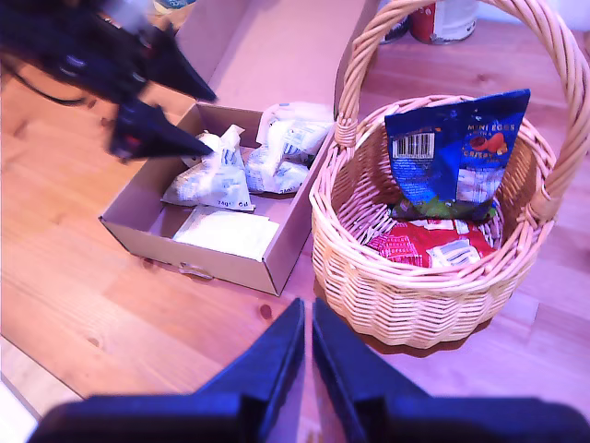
Seen from the camera, the blue bag located at (x=457, y=148) lies at a depth of 13.1 in.
Measured from the camera, the closer of the white bags located at (x=209, y=176) and the red packet located at (x=420, y=245) is the red packet.
Between the box located at (x=198, y=254) and the point at (x=64, y=108), the one that comes first in depth is the box located at (x=198, y=254).
The white bags located at (x=209, y=176) lie at a distance from the red packet located at (x=420, y=245) of about 9.8 in.
The scene depth at the point at (x=524, y=384) is 13.3 in.
The range from the camera to the point at (x=135, y=248) is 18.2 in.
The depth of the point at (x=271, y=89) is 20.2 in.
The point at (x=413, y=187) sits 15.2 in from the camera.
